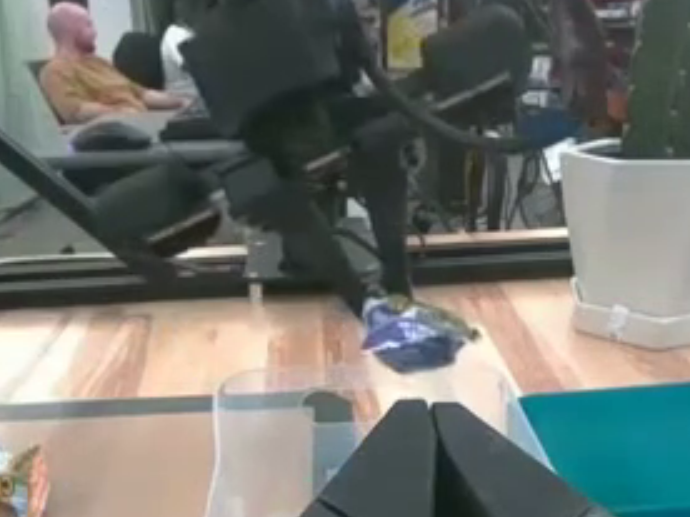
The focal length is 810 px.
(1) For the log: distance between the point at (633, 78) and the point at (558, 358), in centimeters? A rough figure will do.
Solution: 22 cm
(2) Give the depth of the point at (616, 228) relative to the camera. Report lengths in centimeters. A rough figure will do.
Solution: 61 cm
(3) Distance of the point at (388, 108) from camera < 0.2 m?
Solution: no
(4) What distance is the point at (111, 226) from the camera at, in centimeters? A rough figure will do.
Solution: 33 cm
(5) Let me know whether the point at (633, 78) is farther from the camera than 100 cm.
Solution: no
